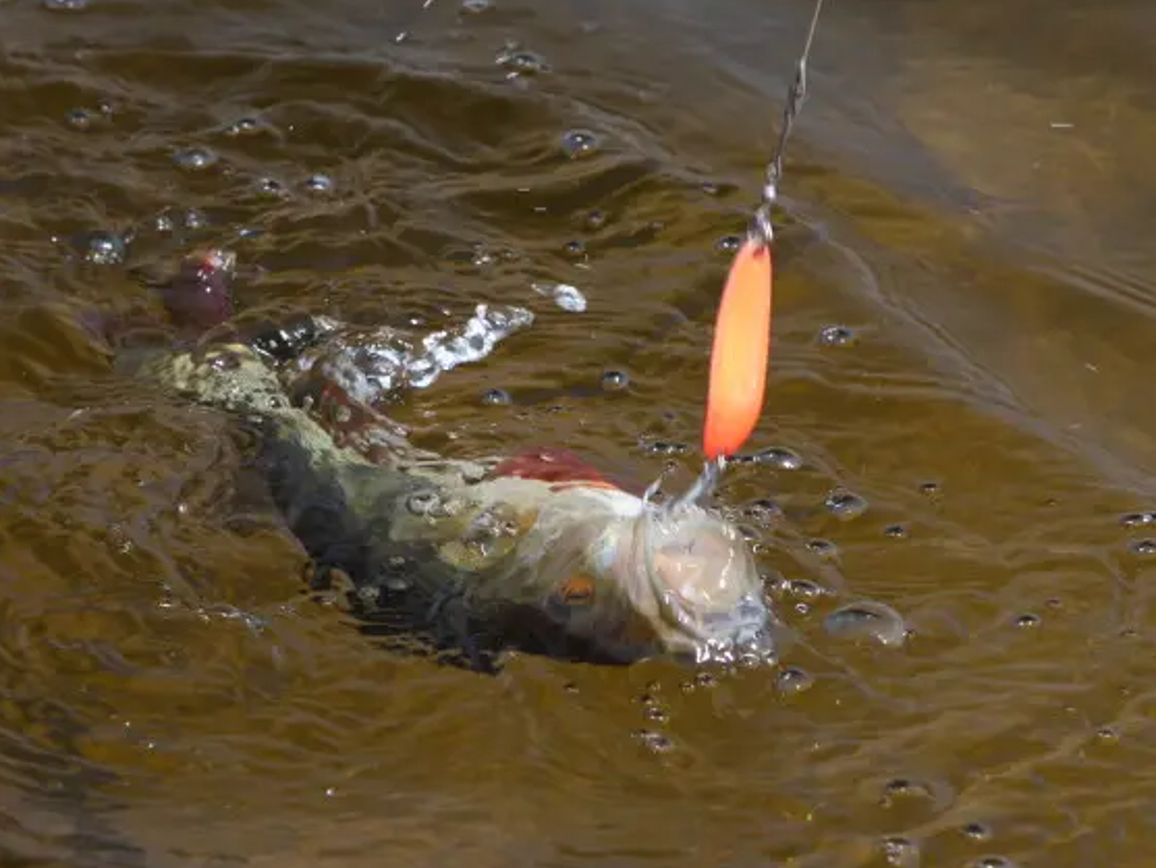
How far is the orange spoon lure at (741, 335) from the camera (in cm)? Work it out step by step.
Edges: (751, 237), (729, 457)
True span ≈ 35.5 cm
Span in the image = sqrt((751 - 729)^2 + (457 - 237)^2) = 221 px
Focal length ≈ 2060 px
Depth = focal length * true span / span in the image = 2060 * 35.5 / 221 = 330.9 cm
